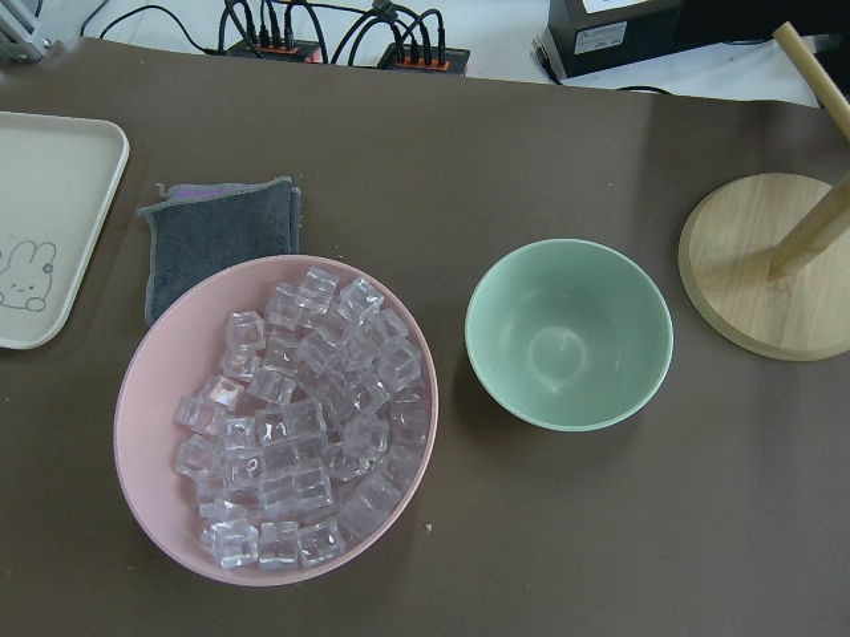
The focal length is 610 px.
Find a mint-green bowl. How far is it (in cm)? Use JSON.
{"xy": [571, 325], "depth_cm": 45.1}
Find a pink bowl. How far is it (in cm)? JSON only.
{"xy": [178, 352], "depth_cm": 41.3}
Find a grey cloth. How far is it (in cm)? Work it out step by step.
Position in the image: (207, 228)
Edges: (150, 261), (297, 188)
Size in the image = √((297 - 150)² + (261 - 188)²) = 164 px
True size ≈ 13.7 cm
Depth = focal length × true size / size in the image = 610 × 13.7 / 164 = 51.0 cm
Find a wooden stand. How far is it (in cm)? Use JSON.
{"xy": [765, 242], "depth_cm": 46.0}
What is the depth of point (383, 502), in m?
0.353
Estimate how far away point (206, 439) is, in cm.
41.5
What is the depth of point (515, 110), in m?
0.537
